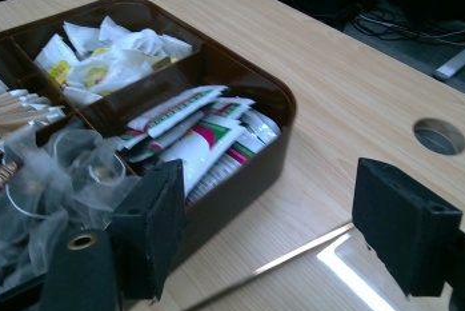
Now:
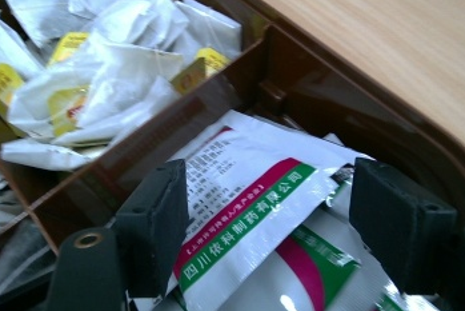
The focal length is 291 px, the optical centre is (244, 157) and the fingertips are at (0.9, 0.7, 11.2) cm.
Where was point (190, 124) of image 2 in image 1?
[162, 94]
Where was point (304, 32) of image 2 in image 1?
[220, 45]
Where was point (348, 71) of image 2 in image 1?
[240, 60]
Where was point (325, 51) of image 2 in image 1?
[231, 52]
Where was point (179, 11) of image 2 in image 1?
[159, 39]
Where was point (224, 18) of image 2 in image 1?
[183, 42]
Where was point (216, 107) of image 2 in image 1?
[177, 87]
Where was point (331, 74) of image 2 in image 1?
[237, 65]
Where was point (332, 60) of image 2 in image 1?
[234, 57]
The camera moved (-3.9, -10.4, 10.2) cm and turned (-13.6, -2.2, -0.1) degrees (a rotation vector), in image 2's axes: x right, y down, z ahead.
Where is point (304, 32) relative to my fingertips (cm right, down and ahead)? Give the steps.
Same point in image 1: (220, 45)
Lens distortion: small
With the camera's turn undone = (220, 45) rotated by (13.6, 2.2, 0.1) degrees = (229, -44)
Parallax in y = -44 - 32 = -76 px
Pixels from centre = -44 - 157 = -201 px
Depth = (focal length * move down - pixels from centre * move ahead) / parallax = (291 * (-10.4) - (-201) * 10.2) / (-76) = (-3026.4 - (-2050.2)) / (-76) = -976.2 / (-76) = 12.8 cm
Right of the camera = (x - centre x) * depth / focal length = (304 - 244) * 12.8 / 291 = 2.6 cm
Down from the camera = (y - centre y) * depth / focal length = (32 - 157) * 12.8 / 291 = -5.5 cm
Offset = (right, down, depth) - fingertips = (2.6, -5.5, 12.8) - (0.9, 0.7, 11.2) = (1.7, -6.2, 1.6) cm
Would the fingertips close on that exact spot? no
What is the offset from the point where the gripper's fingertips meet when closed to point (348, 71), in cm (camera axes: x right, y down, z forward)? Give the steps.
Same point in image 1: (240, 60)
Lens distortion: small
With the camera's turn undone = (240, 60) rotated by (13.6, 2.2, 0.1) degrees = (252, -25)
Parallax in x = 252 - 348 = -96 px
Pixels from centre = 252 - 244 = 8 px
Depth = (focal length * move right - pixels from centre * move ahead) / parallax = (291 * (-3.9) - 8 * 10.2) / (-96) = (-1134.9 - 81.6) / (-96) = -1216.5 / (-96) = 12.7 cm
Right of the camera = (x - centre x) * depth / focal length = (348 - 244) * 12.7 / 291 = 4.5 cm
Down from the camera = (y - centre y) * depth / focal length = (71 - 157) * 12.7 / 291 = -3.8 cm
Offset = (right, down, depth) - fingertips = (4.5, -3.8, 12.7) - (0.9, 0.7, 11.2) = (3.6, -4.5, 1.5) cm
Would the fingertips close on that exact spot? no
